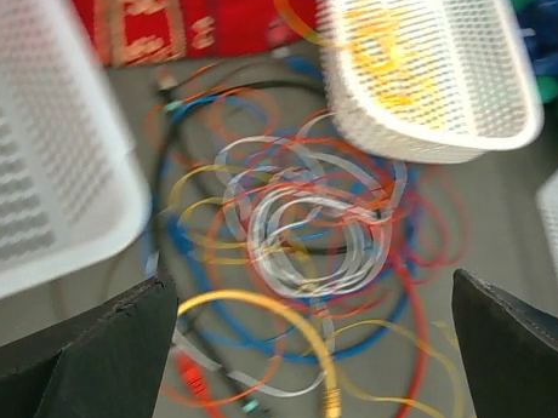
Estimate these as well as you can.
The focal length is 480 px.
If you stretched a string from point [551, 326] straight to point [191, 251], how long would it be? Close to 34.5 cm.
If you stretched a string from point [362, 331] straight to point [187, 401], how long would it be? Close to 17.7 cm.
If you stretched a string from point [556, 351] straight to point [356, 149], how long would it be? Close to 46.2 cm.
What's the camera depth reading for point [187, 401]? Estimated at 36.5 cm.
